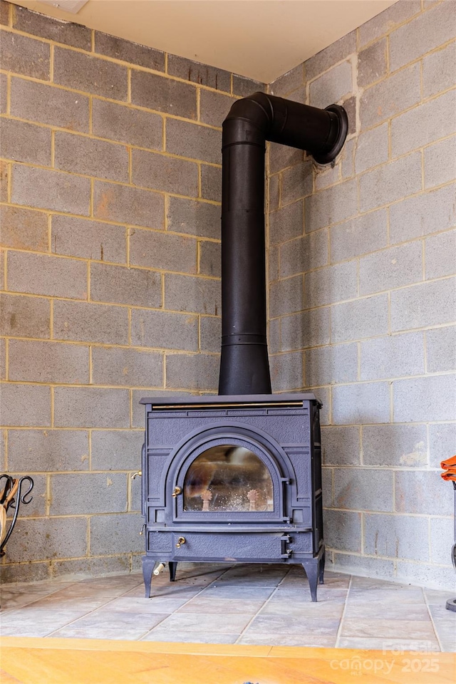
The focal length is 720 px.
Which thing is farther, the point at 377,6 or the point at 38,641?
the point at 377,6

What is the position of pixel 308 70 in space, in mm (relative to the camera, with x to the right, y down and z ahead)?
(413, -1387, 3672)

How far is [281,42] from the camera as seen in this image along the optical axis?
3.50 metres

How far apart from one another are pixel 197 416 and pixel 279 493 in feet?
1.42

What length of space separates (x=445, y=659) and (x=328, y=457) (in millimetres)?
1511

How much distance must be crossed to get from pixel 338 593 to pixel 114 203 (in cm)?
199

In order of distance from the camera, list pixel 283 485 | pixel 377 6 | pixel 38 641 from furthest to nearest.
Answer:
pixel 377 6 → pixel 283 485 → pixel 38 641

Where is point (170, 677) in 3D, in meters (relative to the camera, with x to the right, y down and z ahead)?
(-0.15, 0.85, 1.83)

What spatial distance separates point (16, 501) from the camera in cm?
299

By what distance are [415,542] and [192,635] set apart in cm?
116

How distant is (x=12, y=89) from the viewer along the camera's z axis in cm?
315

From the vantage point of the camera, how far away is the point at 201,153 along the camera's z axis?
370 centimetres

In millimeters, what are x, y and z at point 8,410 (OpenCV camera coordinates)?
(-928, 287, 3037)

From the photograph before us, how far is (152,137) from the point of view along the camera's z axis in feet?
11.6

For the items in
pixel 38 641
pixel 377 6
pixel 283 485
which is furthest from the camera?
pixel 377 6

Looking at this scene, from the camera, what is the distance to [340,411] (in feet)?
11.0

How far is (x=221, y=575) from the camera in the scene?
10.5ft

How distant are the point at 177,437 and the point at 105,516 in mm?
681

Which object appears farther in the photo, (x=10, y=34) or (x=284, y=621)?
(x=10, y=34)

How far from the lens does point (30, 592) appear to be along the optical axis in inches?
113

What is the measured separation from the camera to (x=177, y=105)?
3.62 m

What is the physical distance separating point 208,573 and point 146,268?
1.46 meters

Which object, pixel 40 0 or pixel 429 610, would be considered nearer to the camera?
pixel 429 610
